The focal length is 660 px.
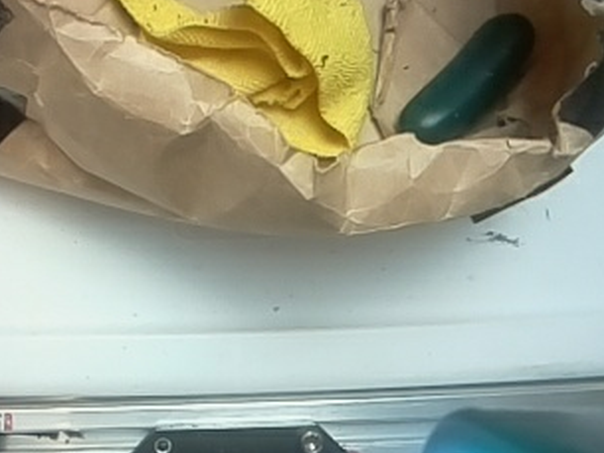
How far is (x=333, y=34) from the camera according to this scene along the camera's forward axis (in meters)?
0.260

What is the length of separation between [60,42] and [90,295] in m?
0.137

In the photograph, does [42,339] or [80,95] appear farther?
[42,339]

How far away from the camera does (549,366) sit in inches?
11.97

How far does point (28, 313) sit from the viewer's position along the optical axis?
0.856ft

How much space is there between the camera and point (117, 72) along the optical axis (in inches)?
6.34

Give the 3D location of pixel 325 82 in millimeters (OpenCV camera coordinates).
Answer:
(9, -55, 258)

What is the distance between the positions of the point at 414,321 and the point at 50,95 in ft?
0.610

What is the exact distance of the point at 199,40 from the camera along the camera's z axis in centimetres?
26.5

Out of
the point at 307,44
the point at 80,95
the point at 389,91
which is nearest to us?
the point at 80,95

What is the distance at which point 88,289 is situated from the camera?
0.874 ft

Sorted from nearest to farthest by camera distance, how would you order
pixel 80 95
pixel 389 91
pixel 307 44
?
pixel 80 95
pixel 307 44
pixel 389 91

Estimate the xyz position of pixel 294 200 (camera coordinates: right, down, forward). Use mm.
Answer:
(-2, -7, 173)

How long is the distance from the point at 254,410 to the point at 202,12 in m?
0.167

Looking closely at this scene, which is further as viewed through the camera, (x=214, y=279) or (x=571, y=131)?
(x=214, y=279)

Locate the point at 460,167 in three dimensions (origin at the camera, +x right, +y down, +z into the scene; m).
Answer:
(0.042, -0.016, 0.186)

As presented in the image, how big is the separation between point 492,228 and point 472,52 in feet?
0.247

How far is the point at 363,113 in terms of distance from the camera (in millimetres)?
282

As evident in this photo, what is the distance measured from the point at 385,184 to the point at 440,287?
13.0cm

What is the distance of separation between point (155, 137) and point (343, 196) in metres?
0.051

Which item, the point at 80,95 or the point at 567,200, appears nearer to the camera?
the point at 80,95

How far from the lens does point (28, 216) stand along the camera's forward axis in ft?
0.868

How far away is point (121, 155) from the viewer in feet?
0.591
